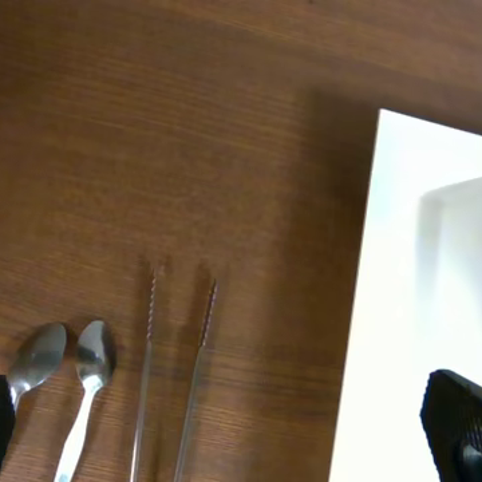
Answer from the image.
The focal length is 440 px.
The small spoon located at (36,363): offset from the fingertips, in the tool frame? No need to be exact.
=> Left 4in; down 4in; forward 5in
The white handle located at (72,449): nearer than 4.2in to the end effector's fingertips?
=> No
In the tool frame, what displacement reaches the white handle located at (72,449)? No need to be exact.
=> Left 4in; down 6in; forward 4in
